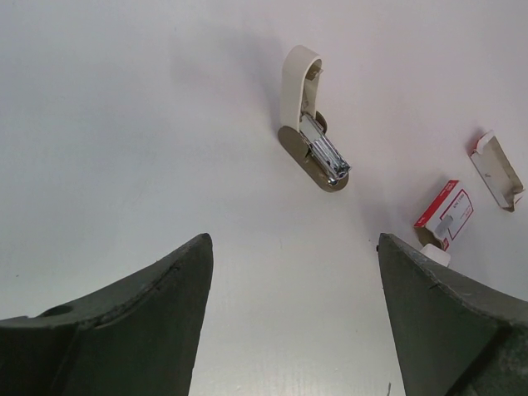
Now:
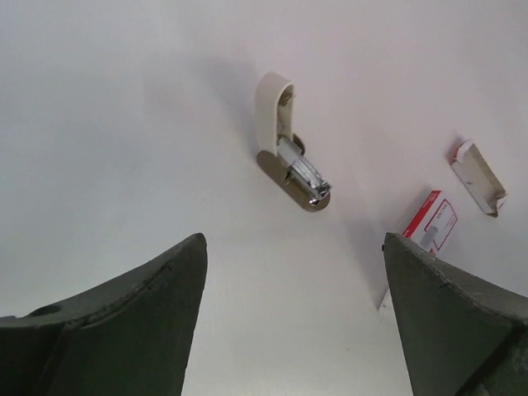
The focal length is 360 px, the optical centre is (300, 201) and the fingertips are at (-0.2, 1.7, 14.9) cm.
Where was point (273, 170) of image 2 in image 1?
[293, 147]
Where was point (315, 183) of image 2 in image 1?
[334, 163]
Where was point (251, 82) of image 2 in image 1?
[277, 58]
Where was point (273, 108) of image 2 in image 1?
[300, 82]
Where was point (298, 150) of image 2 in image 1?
[319, 129]
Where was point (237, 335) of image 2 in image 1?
[250, 314]
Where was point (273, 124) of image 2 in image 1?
[298, 99]
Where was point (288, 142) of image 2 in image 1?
[310, 120]
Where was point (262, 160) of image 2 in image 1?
[283, 136]
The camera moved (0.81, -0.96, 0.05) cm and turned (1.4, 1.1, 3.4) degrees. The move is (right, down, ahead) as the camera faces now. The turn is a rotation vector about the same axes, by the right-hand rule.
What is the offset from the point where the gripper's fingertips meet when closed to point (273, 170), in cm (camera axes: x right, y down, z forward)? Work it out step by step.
Same point in image 1: (293, 147)
Lens distortion: small
Without the rotation = (293, 147) rotated by (-1.4, -1.1, -3.4) degrees = (283, 157)
Disparity in y = 157 - 170 = -13 px
Pixels from centre = 157 - 201 = -44 px
Depth = (focal length · move down - pixels from centre · move ahead) / disparity = (360 · (-0.96) - (-44) · 0.05) / (-13) = (-345.6 - (-2.2)) / (-13) = -343.4 / (-13) = 26.4 cm
Right of the camera = (x - centre x) · depth / focal length = (273 - 300) · 26.4 / 360 = -2.0 cm
Down from the camera = (y - centre y) · depth / focal length = (170 - 201) · 26.4 / 360 = -2.3 cm
Offset = (right, down, depth) - fingertips = (-2.0, -2.3, 26.4) - (-0.2, 1.7, 14.9) = (-1.8, -4.0, 11.5) cm
Would closing now pinch that exact spot? no
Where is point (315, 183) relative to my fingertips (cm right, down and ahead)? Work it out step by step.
Same point in image 1: (334, 163)
Lens distortion: small
Without the rotation = (334, 163) rotated by (-1.4, -1.1, -3.4) degrees = (325, 170)
Disparity in y = 170 - 183 = -13 px
Pixels from centre = 170 - 201 = -31 px
Depth = (focal length · move down - pixels from centre · move ahead) / disparity = (360 · (-0.96) - (-31) · 0.05) / (-13) = (-345.6 - (-1.55)) / (-13) = -344.05 / (-13) = 26.5 cm
Right of the camera = (x - centre x) · depth / focal length = (315 - 300) · 26.5 / 360 = 1.1 cm
Down from the camera = (y - centre y) · depth / focal length = (183 - 201) · 26.5 / 360 = -1.3 cm
Offset = (right, down, depth) - fingertips = (1.1, -1.3, 26.5) - (-0.2, 1.7, 14.9) = (1.3, -3.0, 11.6) cm
Would closing now pinch that exact spot? no
